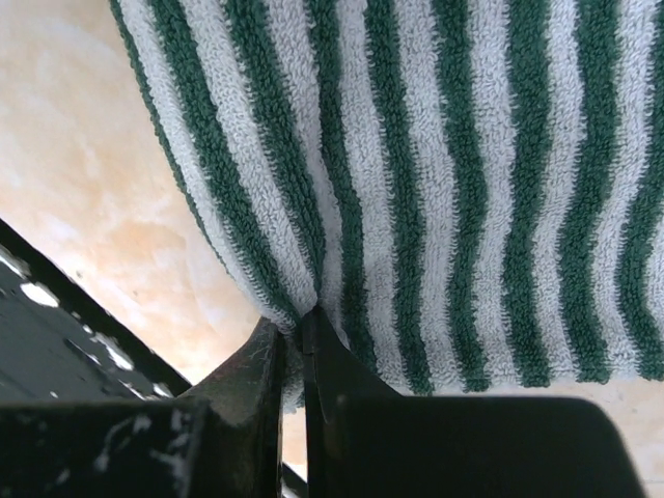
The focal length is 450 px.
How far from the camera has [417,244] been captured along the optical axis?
0.13 m

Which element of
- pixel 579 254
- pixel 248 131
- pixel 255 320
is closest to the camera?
pixel 248 131

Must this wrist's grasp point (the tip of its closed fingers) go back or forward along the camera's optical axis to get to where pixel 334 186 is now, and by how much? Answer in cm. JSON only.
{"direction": "back", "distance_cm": 2.8}

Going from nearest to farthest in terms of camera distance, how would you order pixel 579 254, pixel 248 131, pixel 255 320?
pixel 248 131 → pixel 579 254 → pixel 255 320

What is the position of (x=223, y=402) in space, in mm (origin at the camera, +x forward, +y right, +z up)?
(72, -18, -25)

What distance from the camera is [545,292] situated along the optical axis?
0.432 ft

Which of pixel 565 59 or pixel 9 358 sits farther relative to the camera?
pixel 9 358

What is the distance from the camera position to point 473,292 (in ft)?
0.43

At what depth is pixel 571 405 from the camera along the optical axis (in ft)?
0.11

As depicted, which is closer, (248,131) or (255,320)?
(248,131)

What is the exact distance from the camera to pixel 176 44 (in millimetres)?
98

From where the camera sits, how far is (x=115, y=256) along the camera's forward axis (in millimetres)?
143

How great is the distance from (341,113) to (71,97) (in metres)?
0.08

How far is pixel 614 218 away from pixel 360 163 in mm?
69

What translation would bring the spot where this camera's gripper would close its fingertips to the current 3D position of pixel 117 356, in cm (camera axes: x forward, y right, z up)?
(0.7, -6.6, -1.7)

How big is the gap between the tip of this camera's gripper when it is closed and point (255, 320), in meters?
0.02

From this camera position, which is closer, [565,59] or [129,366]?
[565,59]

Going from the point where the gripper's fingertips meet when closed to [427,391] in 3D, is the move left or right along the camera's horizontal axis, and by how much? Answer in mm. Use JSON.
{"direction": "right", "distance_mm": 41}

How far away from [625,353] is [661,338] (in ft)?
0.03

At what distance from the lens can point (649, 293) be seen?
13.0 centimetres

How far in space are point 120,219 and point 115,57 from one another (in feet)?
0.15

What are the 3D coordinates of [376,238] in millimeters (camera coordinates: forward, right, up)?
(127, 12, 3)

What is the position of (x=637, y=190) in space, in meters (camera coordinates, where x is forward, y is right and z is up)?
(0.118, 0.078, 0.015)

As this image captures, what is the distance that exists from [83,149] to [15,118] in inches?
0.81

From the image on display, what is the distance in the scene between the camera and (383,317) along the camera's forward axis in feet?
0.45

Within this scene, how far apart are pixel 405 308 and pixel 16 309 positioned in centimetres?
13.1

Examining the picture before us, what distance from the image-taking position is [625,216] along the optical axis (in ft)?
0.40
